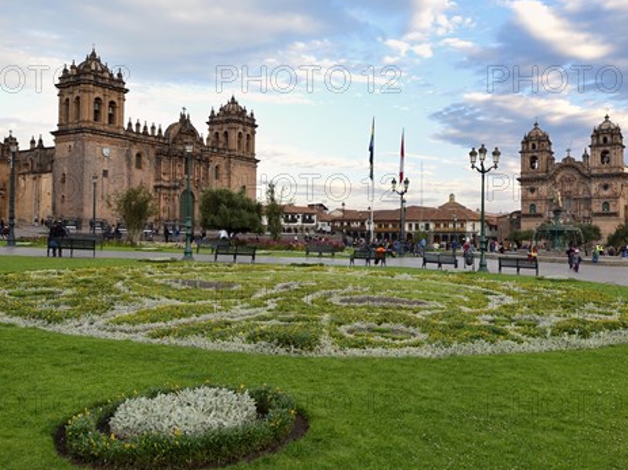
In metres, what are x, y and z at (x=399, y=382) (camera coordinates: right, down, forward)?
(1.11, 1.92, 7.75)

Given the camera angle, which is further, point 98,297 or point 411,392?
point 98,297

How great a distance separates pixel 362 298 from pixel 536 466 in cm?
998

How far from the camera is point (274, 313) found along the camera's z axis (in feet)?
41.5

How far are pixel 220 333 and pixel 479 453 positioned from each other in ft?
18.4

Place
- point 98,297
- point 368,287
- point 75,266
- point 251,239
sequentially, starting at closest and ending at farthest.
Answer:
1. point 98,297
2. point 368,287
3. point 75,266
4. point 251,239

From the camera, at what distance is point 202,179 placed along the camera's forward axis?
80634 millimetres

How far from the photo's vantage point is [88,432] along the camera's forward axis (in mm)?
5501

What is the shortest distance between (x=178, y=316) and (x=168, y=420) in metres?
6.44

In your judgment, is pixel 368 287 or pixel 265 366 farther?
pixel 368 287

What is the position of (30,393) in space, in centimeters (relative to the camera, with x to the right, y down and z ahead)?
(-321, 180, 702)

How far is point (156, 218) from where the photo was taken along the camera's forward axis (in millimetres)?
72376

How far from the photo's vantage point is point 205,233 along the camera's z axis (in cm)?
7137

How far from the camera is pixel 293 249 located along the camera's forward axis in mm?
46571

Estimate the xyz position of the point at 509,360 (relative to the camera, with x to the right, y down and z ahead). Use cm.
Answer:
(302, 195, 912)

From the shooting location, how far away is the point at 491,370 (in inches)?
336

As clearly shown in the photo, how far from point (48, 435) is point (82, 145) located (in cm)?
6530

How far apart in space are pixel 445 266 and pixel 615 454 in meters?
27.8

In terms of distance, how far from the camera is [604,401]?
7283mm

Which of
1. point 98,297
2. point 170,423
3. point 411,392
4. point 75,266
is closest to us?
point 170,423

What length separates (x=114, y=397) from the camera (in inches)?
269

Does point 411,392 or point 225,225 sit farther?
point 225,225

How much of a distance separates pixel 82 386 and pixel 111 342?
8.57 feet
